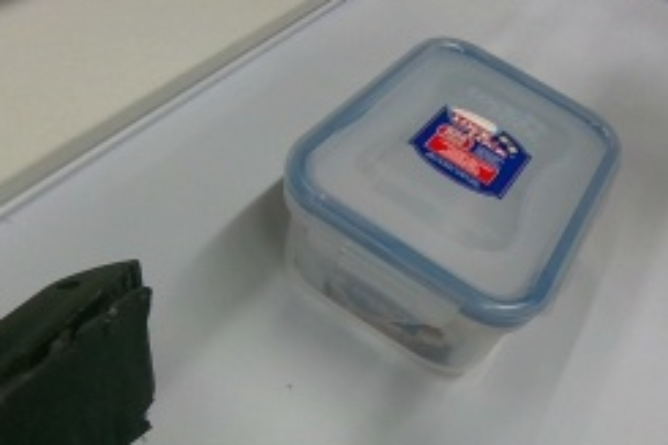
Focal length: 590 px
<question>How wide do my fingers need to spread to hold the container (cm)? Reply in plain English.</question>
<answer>About 9.0 cm.</answer>
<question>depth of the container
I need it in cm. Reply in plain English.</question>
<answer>18.9 cm.</answer>
